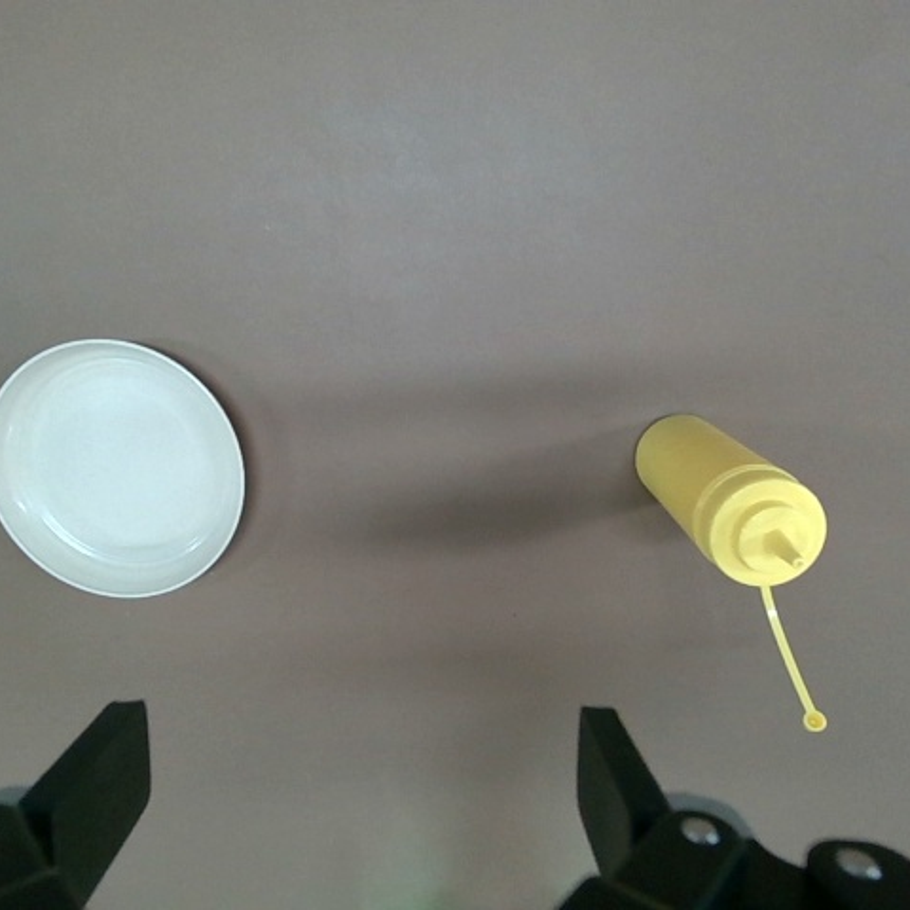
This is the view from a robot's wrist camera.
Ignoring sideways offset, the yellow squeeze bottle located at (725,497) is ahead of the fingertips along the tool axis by 226 mm.
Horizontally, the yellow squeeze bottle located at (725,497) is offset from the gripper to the right.
